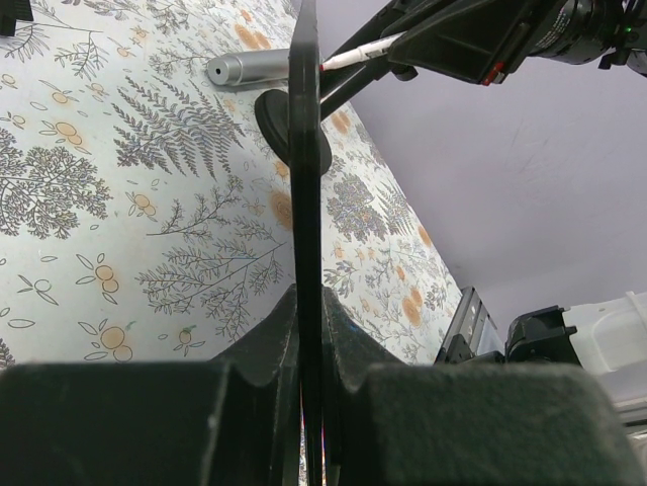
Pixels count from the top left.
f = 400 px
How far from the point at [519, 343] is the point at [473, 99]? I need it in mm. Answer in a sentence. In the real scene, the point at [473, 99] and the point at [519, 343] are separated by 429 millimeters, point to point.
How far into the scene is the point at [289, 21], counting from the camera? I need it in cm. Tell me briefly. The depth of the point at [289, 21] is 66.1 centimeters.
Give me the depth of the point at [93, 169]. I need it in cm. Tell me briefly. The depth of the point at [93, 169] is 24.1 centimeters.
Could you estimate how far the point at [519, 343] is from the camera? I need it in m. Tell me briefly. The point at [519, 343] is at a depth of 0.429 meters.
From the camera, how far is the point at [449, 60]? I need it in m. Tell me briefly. The point at [449, 60] is at a depth of 0.300 meters.
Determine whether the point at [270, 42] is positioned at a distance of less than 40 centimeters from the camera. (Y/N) N
